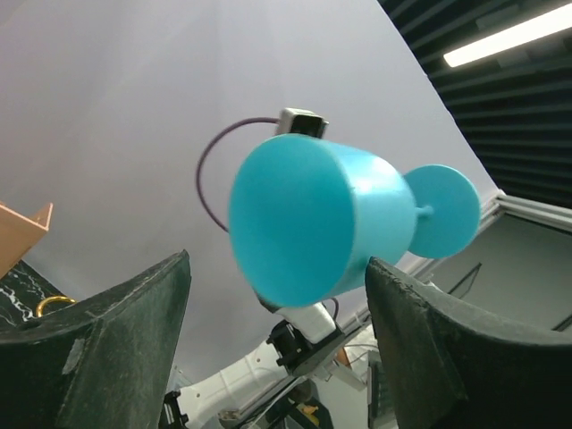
Work out how far the spot at pixel <559, 212> is from the camera's viewpoint. -> roughly 710 mm
how far is the spot at pixel <79, 211> from the spot at pixel <130, 87> in real life -> roughly 305 mm
How far does the spot at pixel <19, 216> lie from the point of view of this shot? -> roughly 433 mm
From the camera, how far is the spot at pixel <130, 87>? -> roughly 748 mm
Say the depth of the spot at pixel <462, 357>. -> roughly 66 mm
how far the spot at pixel <462, 357> from the spot at pixel <547, 180> -> roughly 3638 mm
Under 2000 mm from the camera, the spot at pixel <206, 232>? True or false? -> true
